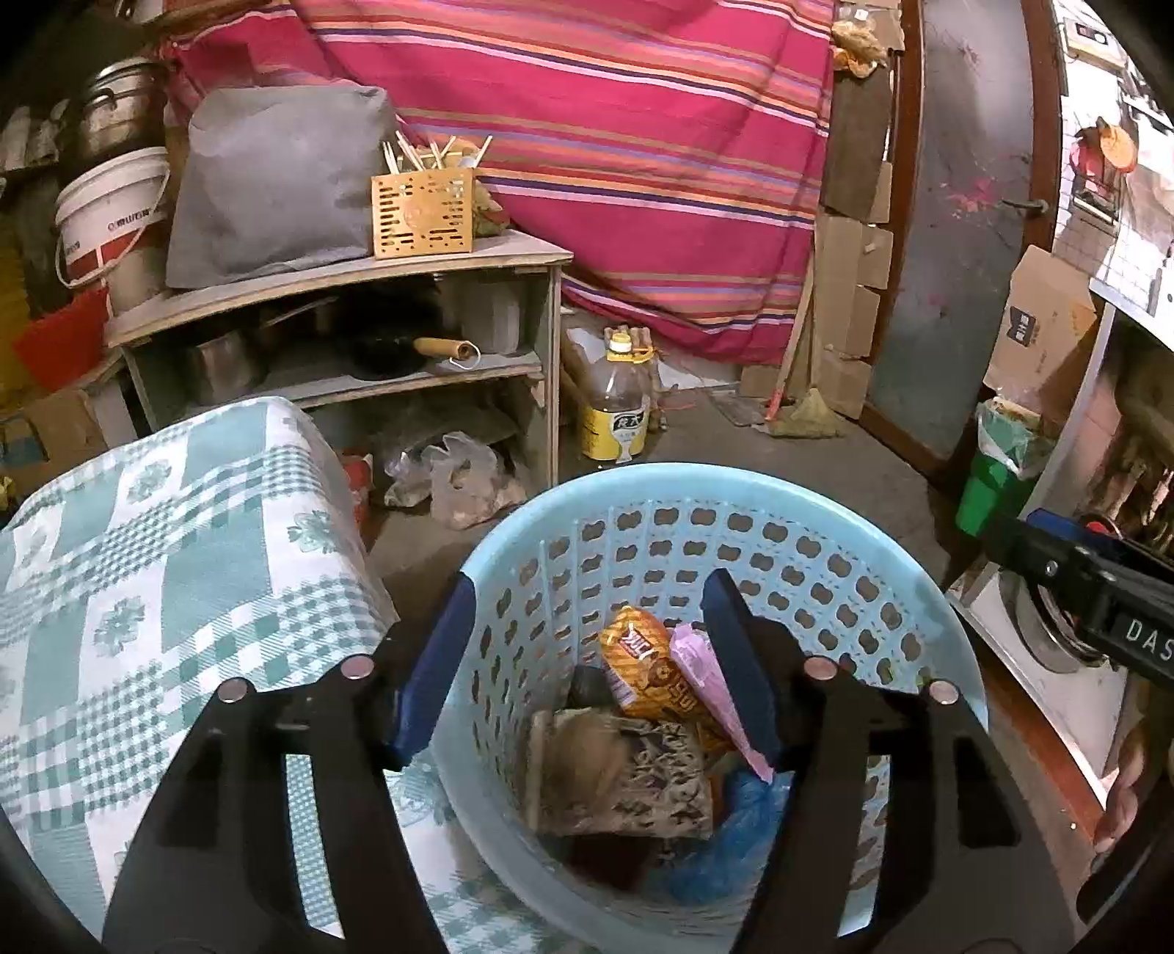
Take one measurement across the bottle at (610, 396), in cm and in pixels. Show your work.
Real size ~ 15.3 cm
Endpoints: (585, 394), (649, 400)
Size in the image = sqrt((649 - 585)**2 + (400 - 394)**2) = 64 px
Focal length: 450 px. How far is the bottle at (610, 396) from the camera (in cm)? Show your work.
Distance from the camera = focal length * real size / size in the image = 450 * 15.3 / 64 = 107.6 cm
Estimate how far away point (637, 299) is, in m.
1.124
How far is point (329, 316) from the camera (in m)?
0.796
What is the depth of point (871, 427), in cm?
136.9
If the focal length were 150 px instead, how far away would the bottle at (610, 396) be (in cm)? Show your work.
Distance from the camera = focal length * real size / size in the image = 150 * 15.3 / 64 = 35.9 cm
